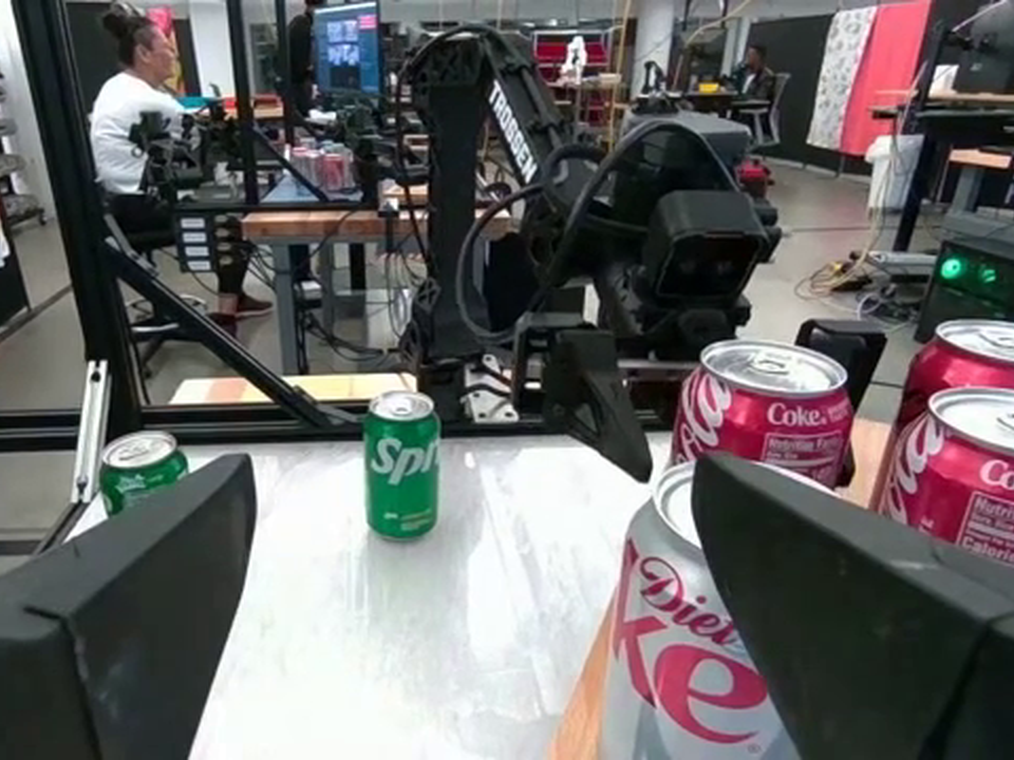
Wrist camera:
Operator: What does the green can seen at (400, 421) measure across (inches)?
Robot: Best guess: 2.5 inches.
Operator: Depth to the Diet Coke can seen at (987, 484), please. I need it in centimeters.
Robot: 22.1 centimeters or so.
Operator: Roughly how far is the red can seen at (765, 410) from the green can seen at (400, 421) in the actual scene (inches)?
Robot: Estimated: 13.6 inches.
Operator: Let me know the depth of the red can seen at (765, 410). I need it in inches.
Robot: 10.3 inches, roughly.
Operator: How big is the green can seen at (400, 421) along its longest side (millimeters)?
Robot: Approximately 135 millimeters.
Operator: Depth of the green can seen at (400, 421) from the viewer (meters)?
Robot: It's roughly 0.573 meters from the lens.
